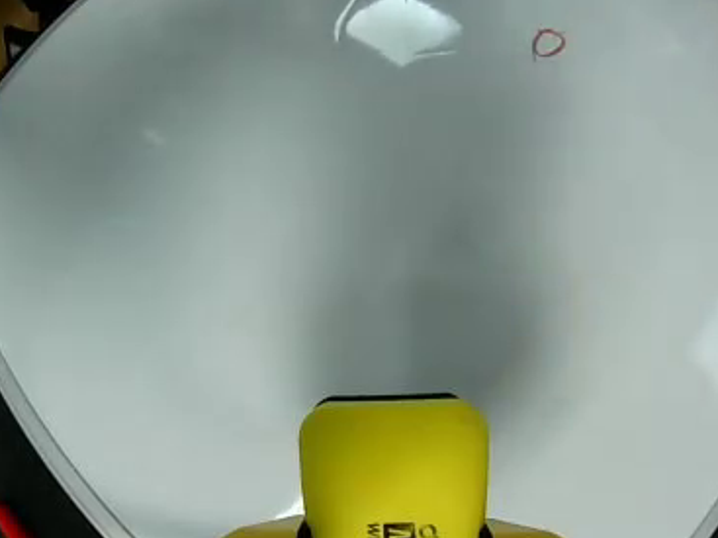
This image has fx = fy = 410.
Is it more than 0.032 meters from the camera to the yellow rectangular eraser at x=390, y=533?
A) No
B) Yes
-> B
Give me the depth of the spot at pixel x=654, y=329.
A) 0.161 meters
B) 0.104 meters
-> A
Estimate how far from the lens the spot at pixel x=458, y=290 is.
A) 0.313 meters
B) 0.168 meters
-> B
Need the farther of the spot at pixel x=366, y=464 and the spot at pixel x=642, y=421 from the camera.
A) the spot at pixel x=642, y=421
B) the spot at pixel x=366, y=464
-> A
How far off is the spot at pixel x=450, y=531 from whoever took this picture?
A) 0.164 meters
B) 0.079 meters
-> B
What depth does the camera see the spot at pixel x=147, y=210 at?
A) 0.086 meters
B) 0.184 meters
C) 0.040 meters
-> B
